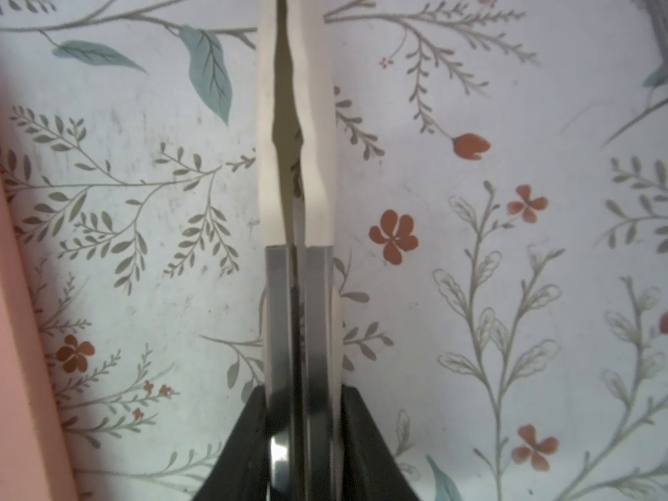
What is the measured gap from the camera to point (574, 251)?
10.3cm

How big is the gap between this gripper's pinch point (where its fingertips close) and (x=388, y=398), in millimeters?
30

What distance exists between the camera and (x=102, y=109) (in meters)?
0.101

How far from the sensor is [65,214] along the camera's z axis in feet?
0.328

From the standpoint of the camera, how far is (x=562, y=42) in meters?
0.104

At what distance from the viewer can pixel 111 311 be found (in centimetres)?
10.0

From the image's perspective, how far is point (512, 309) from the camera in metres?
0.102

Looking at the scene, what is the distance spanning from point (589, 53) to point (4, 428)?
0.247 metres

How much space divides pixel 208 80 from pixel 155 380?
0.109 meters

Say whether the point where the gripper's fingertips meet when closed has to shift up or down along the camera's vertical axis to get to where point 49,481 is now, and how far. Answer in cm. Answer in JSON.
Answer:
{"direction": "down", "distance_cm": 2.3}

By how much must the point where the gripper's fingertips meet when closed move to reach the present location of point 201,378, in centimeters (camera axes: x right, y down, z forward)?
(-3.9, -0.4, 0.5)

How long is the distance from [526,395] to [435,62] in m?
0.113

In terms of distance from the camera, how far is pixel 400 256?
102 mm

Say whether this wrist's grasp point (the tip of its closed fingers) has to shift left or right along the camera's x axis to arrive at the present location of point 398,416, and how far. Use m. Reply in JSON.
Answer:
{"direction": "right", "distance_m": 0.032}

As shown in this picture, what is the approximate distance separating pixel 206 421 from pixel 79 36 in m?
0.151

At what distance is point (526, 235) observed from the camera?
0.103 m

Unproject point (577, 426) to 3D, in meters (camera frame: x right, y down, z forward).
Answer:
(0.080, 0.054, 0.102)

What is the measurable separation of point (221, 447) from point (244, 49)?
5.50 inches

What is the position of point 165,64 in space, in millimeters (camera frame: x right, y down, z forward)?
(-66, -69, 102)

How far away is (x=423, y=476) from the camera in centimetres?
10.1

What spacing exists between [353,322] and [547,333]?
65 mm

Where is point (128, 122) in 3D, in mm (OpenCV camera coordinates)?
(-81, -47, 101)
